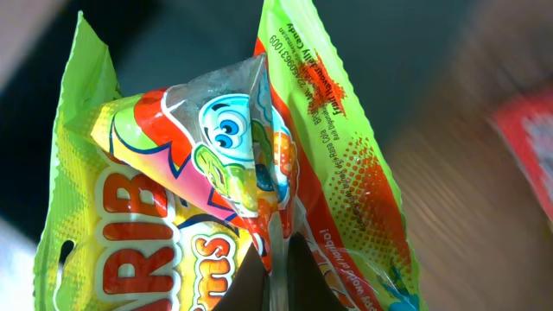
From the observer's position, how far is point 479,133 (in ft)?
0.79

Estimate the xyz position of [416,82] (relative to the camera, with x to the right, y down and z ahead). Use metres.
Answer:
(0.120, -0.061, 0.235)

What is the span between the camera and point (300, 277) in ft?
0.20

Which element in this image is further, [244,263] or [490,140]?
[490,140]

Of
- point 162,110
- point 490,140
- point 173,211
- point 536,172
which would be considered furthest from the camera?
point 490,140

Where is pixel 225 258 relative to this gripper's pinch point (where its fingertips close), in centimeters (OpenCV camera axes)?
(-1.8, 0.4, 0.9)

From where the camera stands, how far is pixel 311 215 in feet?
0.32

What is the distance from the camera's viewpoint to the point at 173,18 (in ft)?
0.75

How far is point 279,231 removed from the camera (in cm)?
7.7

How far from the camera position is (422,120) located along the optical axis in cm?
24.0

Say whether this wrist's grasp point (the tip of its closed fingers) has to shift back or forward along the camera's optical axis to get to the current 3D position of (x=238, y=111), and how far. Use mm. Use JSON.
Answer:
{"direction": "back", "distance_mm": 24}

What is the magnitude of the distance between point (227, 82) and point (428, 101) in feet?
0.72

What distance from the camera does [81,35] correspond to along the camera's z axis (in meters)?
0.09

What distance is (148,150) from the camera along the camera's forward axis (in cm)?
8.0

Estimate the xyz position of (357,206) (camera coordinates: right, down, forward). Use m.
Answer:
(0.029, 0.018, 0.096)

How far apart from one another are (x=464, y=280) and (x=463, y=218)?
6.4 centimetres

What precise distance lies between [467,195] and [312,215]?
0.23m

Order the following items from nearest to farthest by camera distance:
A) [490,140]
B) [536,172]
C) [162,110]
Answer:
[162,110] → [536,172] → [490,140]

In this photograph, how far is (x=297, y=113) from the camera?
0.09 meters

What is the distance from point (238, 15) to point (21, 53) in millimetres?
163

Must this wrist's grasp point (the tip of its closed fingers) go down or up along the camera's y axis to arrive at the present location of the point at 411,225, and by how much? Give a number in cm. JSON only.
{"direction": "down", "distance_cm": 3.0}

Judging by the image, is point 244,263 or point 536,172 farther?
point 536,172

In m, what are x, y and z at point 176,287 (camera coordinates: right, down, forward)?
(-0.037, 0.050, 0.105)

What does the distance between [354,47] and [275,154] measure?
187mm

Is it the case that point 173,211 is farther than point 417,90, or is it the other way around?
point 417,90

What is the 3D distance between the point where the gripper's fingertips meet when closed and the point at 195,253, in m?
0.03

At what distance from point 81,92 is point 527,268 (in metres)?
0.37
